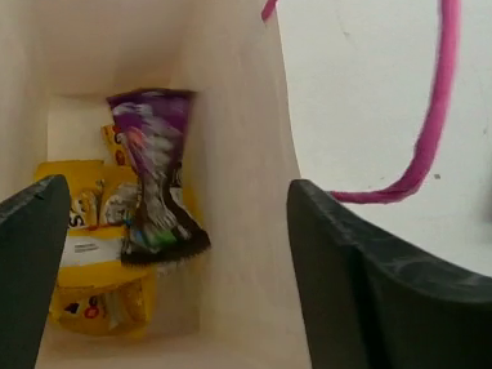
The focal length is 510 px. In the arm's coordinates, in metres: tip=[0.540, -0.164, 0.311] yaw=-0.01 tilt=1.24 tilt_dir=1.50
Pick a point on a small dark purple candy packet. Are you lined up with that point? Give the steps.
Small dark purple candy packet: at (156, 173)
Spot straight below the gripper: (139, 260)
Offset right in the image: about 0.009 m
Offset up in the image: about 0.060 m
Image right, in the arm's axes = (cos(yaw), sin(yaw)) = (cos(-0.01), sin(-0.01)) = (1.000, -0.010)
Image up, in the arm's axes = (-sin(yaw), cos(yaw)) = (0.010, 1.000)
Move = offset right * image right + offset up * image up = 0.009 * (1.000, -0.010) + 0.060 * (0.010, 1.000) = (0.010, 0.060) m
Goal = tip + move = (0.540, -0.164) + (0.010, 0.060) = (0.550, -0.104) m
Length of the move = sqrt(0.010^2 + 0.060^2) = 0.061 m
Lined up (within 0.02 m)? 0.061 >= 0.02, so no
